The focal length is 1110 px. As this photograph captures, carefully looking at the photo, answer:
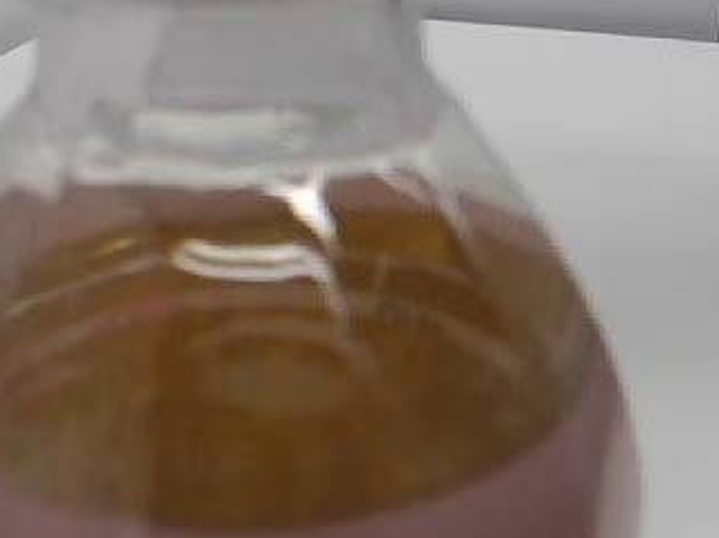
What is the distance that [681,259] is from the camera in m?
0.435

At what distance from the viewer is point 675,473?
0.330 m

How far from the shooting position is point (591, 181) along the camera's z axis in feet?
1.624

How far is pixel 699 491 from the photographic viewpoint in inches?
12.74

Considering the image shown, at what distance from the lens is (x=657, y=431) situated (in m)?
0.348

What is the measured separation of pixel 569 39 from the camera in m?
0.652

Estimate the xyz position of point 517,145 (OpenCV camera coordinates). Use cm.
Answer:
(7.2, -5.7, 53.1)

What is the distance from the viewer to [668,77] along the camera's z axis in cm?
59.6

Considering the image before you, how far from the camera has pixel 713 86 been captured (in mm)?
583

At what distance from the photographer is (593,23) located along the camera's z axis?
69.5cm

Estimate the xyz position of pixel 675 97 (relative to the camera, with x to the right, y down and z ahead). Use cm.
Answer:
(15.2, -8.3, 57.3)
